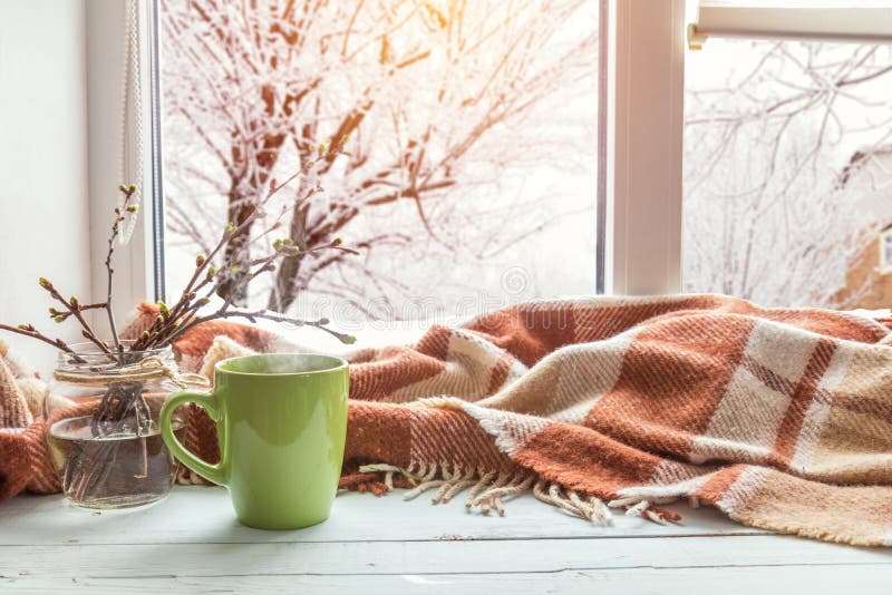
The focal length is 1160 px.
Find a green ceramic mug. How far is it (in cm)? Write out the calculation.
Location: (272, 436)
Edges: (263, 355), (283, 527)
Size in the image = √((283 - 263)² + (527 - 355)²) = 173 px
Actual size ≈ 11.3 cm
Distance from the camera = focal length · actual size / size in the image = 1160 · 11.3 / 173 = 75.8 cm
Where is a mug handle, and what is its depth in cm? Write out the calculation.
Location: (177, 446)
Edges: (178, 391), (214, 483)
Size in the image = √((214 - 178)² + (483 - 391)²) = 99 px
Actual size ≈ 6.5 cm
Distance from the camera = focal length · actual size / size in the image = 1160 · 6.5 / 99 = 76.2 cm
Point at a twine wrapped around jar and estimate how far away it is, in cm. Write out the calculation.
Location: (138, 374)
Edges: (52, 374), (206, 378)
Size in the image = √((206 - 52)² + (378 - 374)²) = 154 px
Actual size ≈ 10.6 cm
Distance from the camera = focal length · actual size / size in the image = 1160 · 10.6 / 154 = 79.8 cm
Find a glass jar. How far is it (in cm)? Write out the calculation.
Location: (112, 426)
Edges: (110, 355), (113, 507)
Size in the image = √((113 - 110)² + (507 - 355)²) = 152 px
Actual size ≈ 10.5 cm
Distance from the camera = focal length · actual size / size in the image = 1160 · 10.5 / 152 = 80.1 cm
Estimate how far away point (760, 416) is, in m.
0.91
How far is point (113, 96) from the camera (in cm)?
107.4
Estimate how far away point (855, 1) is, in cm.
108.5
